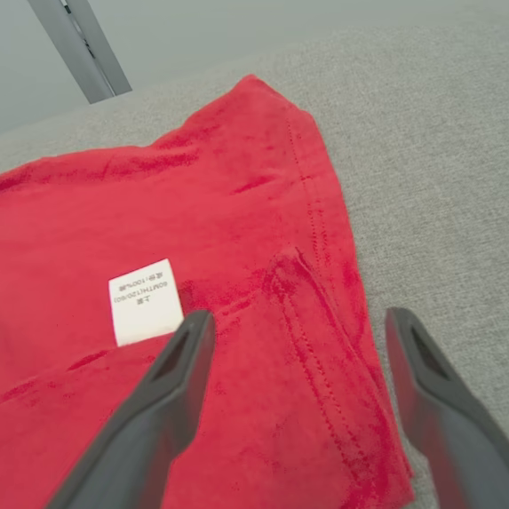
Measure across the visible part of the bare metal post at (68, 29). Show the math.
Actual size ≈ 7.4 cm
Endpoints: (51, 40), (95, 14)
Apparent size = √((95 − 51)² + (40 − 14)²) = 51 px
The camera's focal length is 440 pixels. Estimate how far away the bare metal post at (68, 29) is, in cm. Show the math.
Depth = focal length × actual size / apparent size = 440 × 7.4 / 51 = 63.8 cm
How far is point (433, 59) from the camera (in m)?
0.293
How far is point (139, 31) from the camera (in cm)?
63.4
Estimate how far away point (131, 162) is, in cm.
26.4
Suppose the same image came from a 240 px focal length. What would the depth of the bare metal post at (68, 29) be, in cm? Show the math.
Depth = focal length × actual size / apparent size = 240 × 7.4 / 51 = 34.8 cm
